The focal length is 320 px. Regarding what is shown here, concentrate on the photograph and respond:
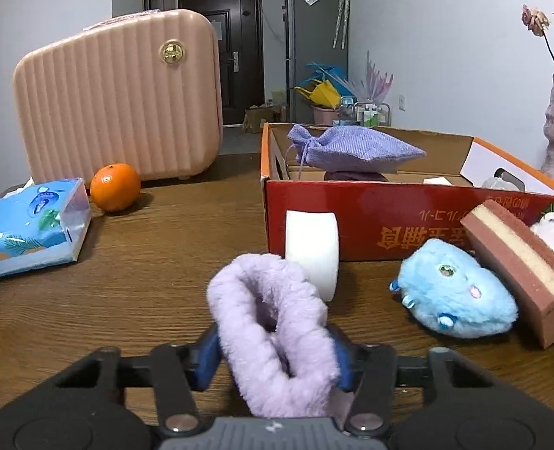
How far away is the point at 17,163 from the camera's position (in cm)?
230.8

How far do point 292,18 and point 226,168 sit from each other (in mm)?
2661

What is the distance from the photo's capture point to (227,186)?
40.5cm

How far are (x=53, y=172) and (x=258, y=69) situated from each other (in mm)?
4399

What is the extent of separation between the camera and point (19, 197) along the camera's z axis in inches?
9.93

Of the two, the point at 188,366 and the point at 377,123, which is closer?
the point at 188,366

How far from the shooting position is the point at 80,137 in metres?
0.361

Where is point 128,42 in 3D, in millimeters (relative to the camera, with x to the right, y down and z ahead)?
(-181, -231, 313)

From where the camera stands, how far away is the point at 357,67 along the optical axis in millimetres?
2402

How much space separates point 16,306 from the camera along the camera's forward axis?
0.200 metres

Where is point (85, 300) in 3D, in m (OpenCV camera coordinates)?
(-0.152, 0.057, 0.213)

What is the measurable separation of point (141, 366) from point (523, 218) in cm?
31.7

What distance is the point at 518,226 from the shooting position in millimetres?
168

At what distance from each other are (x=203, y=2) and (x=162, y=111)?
455.3 cm

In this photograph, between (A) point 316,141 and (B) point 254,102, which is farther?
(B) point 254,102

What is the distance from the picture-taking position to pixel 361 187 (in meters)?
0.216

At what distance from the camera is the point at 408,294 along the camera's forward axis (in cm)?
18.2

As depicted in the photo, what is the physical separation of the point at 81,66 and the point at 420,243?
43.9 centimetres

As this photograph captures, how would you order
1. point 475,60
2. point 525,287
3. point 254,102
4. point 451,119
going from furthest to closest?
point 254,102 > point 451,119 > point 475,60 > point 525,287

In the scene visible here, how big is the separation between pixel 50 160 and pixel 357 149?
41.2 centimetres

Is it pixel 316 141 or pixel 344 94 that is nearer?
pixel 316 141

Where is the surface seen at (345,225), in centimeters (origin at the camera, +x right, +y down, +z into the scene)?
(5.1, 0.0, 23.2)

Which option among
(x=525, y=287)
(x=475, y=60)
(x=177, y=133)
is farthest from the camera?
(x=475, y=60)
